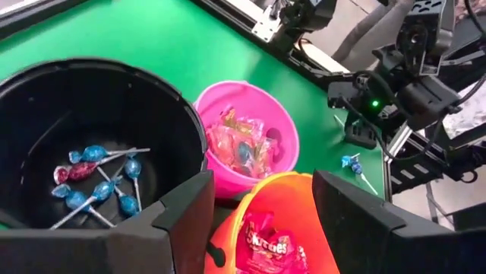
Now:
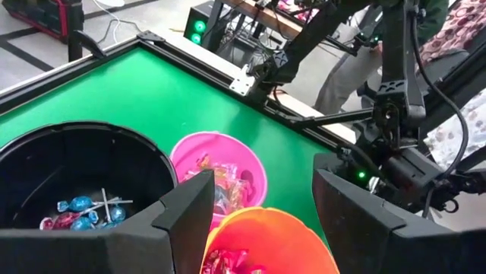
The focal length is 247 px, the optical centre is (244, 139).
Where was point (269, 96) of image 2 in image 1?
[295, 44]
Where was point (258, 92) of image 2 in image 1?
[284, 39]
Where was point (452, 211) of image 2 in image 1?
[469, 181]
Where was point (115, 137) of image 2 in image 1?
[131, 80]
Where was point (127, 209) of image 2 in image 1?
[142, 162]
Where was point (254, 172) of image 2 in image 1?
[282, 130]
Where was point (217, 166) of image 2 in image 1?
[242, 121]
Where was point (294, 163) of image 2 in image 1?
[317, 122]
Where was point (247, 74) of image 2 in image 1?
[271, 17]
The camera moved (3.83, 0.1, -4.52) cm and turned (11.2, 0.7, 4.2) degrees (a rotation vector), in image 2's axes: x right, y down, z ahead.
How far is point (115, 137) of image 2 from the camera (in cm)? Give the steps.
In image 1: (131, 80)
Lens distortion: small
Corrected for the turn = (131, 80) rotated by (-11.2, -0.7, -4.2) degrees = (128, 137)
Parallax in x = 128 − 115 = 13 px
Pixels from centre = 128 − 244 = -116 px
Depth = (focal length × move right − pixels from centre × move ahead) ÷ parallax = (247 × 3.83 − (-116) × (-4.52)) ÷ 13 = (946.01 − 524.32) ÷ 13 = 421.69 ÷ 13 = 32.4 cm
